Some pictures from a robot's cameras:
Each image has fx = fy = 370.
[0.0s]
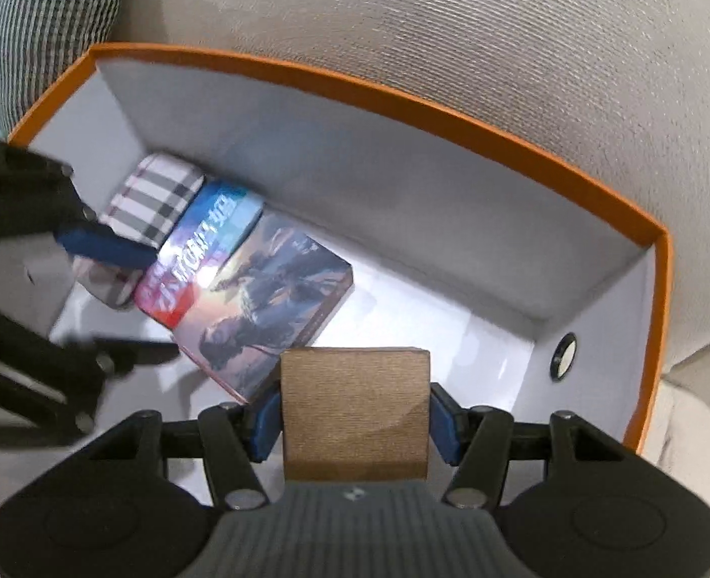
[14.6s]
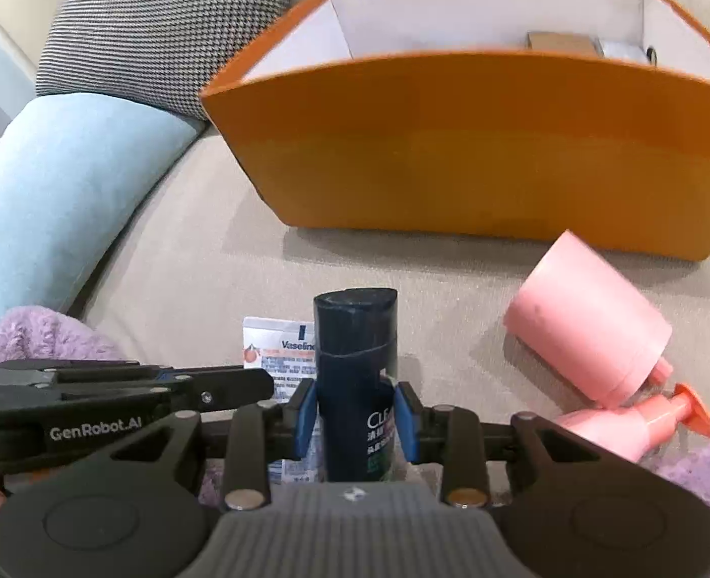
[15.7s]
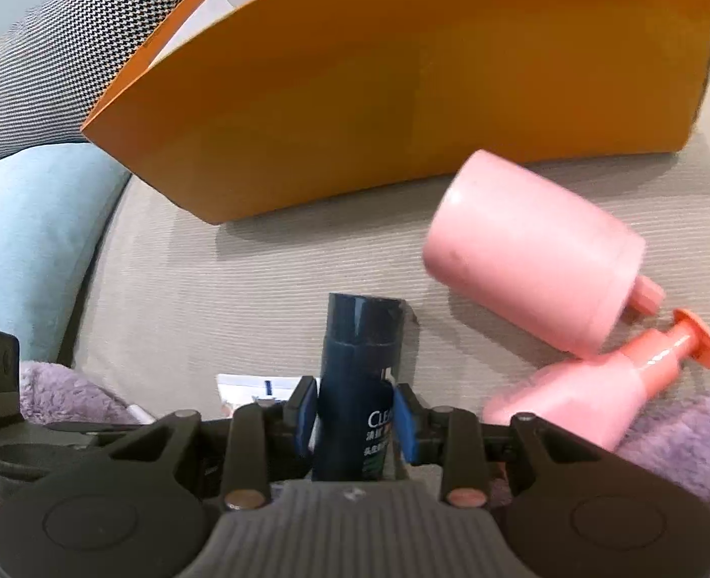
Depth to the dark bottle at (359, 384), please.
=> 0.124 m.
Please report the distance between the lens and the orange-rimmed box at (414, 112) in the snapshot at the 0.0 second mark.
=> 0.137 m.
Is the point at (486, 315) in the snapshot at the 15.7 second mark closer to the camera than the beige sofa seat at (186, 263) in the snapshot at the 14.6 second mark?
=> Yep.
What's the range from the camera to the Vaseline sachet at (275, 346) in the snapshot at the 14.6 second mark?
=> 0.194 m.
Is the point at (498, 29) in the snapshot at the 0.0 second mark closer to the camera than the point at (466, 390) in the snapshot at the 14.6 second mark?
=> Yep.
